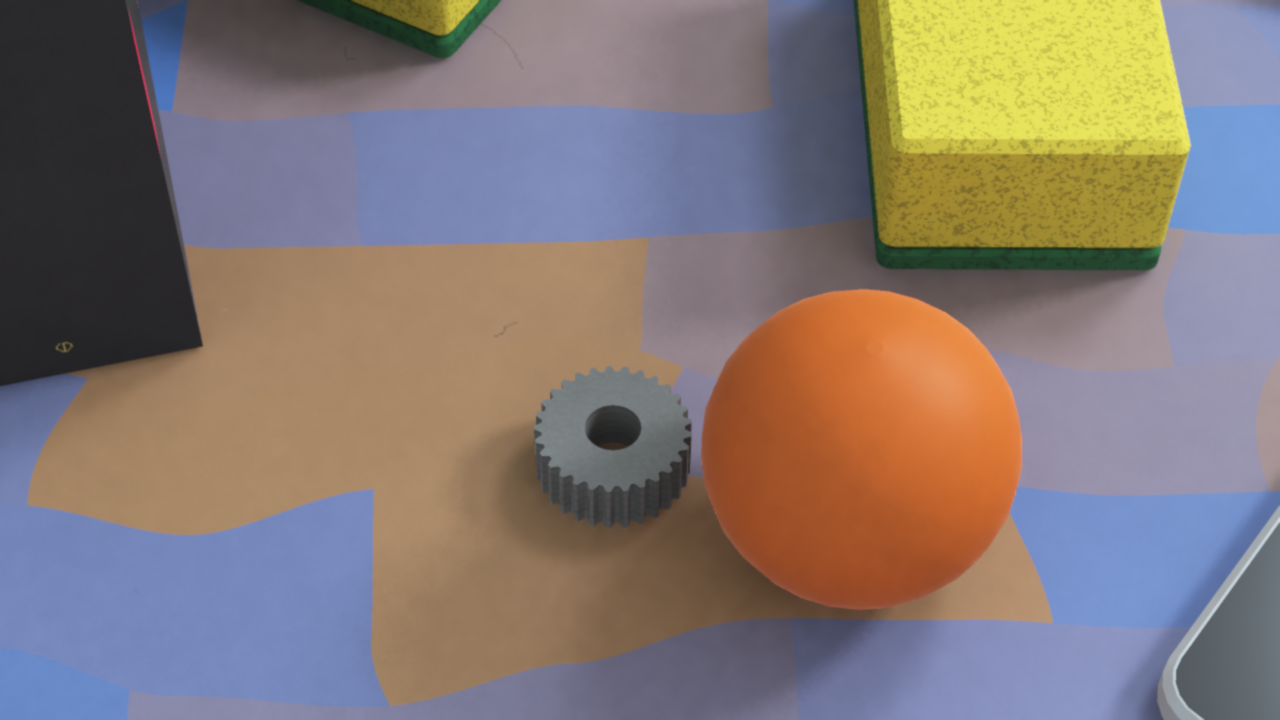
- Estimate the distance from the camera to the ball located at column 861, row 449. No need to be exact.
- about 37 cm
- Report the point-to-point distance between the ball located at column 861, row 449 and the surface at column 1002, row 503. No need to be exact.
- about 3 cm
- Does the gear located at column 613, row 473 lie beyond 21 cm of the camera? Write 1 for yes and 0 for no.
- 1
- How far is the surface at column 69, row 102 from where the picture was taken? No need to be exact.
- about 39 cm
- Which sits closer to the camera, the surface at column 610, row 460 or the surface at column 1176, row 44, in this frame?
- the surface at column 610, row 460
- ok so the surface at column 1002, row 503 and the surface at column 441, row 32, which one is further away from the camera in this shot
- the surface at column 441, row 32
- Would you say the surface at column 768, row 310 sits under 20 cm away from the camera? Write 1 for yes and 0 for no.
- 0
